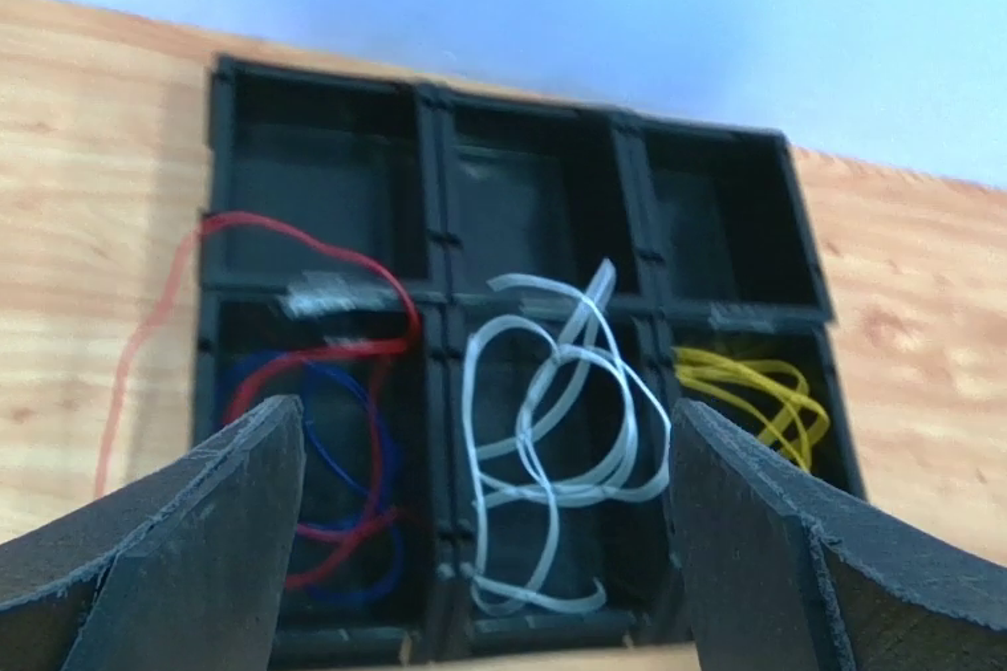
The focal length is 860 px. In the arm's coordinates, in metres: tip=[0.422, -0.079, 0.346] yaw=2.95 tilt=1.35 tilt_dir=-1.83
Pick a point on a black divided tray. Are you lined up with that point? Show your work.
Black divided tray: pixel (427, 215)
Going straight down, the gripper lands at: (283, 632)
Offset right in the image ≈ 0.041 m
Offset up in the image ≈ 0.202 m
Image right, in the arm's axes = (cos(yaw), sin(yaw)) = (cos(2.95), sin(2.95)) = (-0.982, 0.190)
Image up, in the arm's axes = (-sin(yaw), cos(yaw)) = (-0.190, -0.982)
Move = offset right × image right + offset up × image up = 0.041 × (-0.982, 0.190) + 0.202 × (-0.190, -0.982) = (-0.079, -0.191) m
Goal = tip + move = (0.422, -0.079) + (-0.079, -0.191) = (0.343, -0.270) m
Distance to move = √((-0.079)² + (-0.191)²) = 0.207 m
Lined up (within 0.02 m)? 0.207 ≥ 0.02, so no
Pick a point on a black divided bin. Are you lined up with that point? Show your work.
Black divided bin: pixel (333, 629)
Going straight down, the gripper lands at: (283, 632)
Offset right in the image ≈ 0.019 m
Offset up in the image ≈ -0.002 m
Image right, in the arm's axes = (cos(yaw), sin(yaw)) = (cos(2.95), sin(2.95)) = (-0.982, 0.190)
Image up, in the arm's axes = (-sin(yaw), cos(yaw)) = (-0.190, -0.982)
Move = offset right × image right + offset up × image up = 0.019 × (-0.982, 0.190) + (-0.002) × (-0.190, -0.982) = (-0.018, 0.006) m
Goal = tip + move = (0.422, -0.079) + (-0.018, 0.006) = (0.404, -0.073) m
Distance to move = √((-0.018)² + 0.006²) = 0.019 m
Lined up (within 0.02 m)? 0.019 < 0.02, so yes
